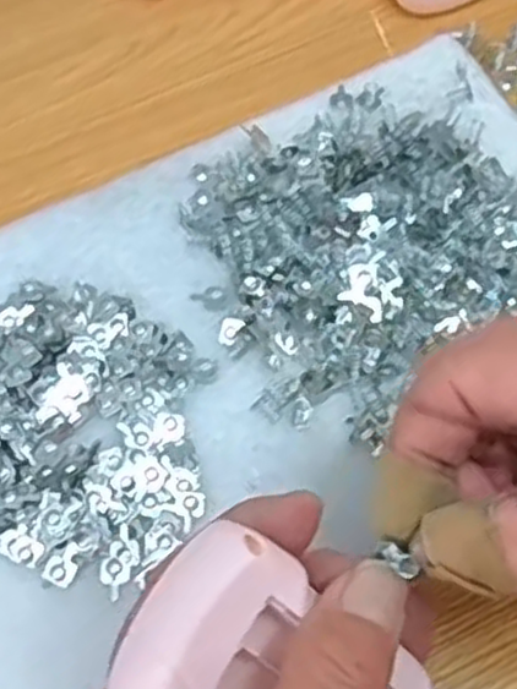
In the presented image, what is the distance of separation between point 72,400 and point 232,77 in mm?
183

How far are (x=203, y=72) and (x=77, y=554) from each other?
9.26 inches

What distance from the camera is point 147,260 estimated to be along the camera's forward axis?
353 mm

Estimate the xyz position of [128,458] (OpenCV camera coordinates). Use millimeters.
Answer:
(-46, 40, 305)

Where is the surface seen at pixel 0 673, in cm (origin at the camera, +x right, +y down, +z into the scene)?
(-8.2, 10.5, 27.4)

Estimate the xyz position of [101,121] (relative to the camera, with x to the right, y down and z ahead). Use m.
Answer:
(-0.071, -0.099, 0.399)

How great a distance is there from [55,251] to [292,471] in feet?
0.431

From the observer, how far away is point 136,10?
434 mm

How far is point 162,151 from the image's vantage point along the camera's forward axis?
38.7 centimetres

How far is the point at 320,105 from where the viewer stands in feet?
1.286

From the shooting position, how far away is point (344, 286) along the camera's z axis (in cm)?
33.5

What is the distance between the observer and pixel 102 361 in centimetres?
32.4

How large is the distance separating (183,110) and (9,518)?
0.202 m

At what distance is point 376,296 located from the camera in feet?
1.082

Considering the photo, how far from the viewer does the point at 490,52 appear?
42.4 cm

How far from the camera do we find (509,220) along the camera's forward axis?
352mm
